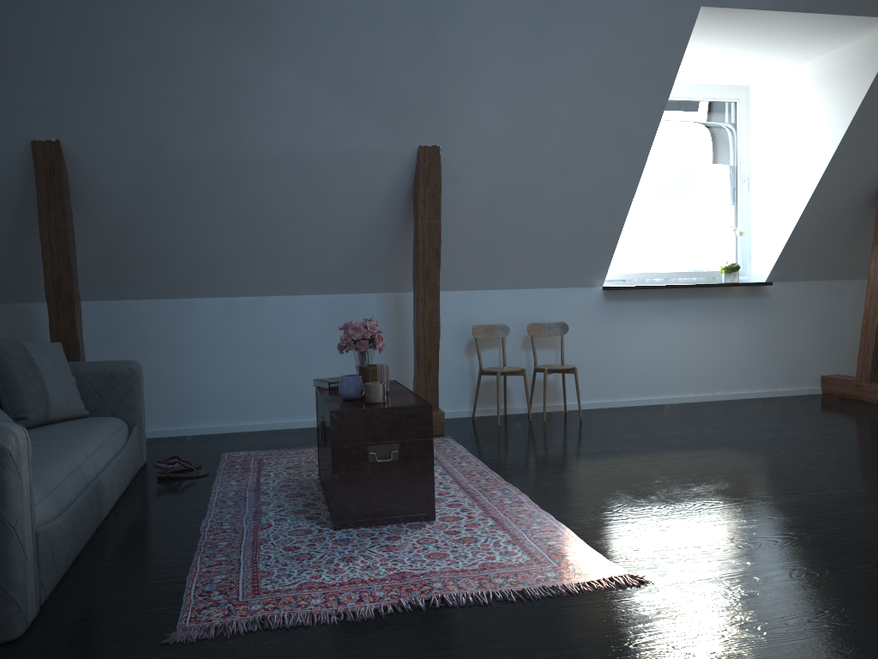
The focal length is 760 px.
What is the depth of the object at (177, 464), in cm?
421.4
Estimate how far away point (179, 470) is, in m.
4.023
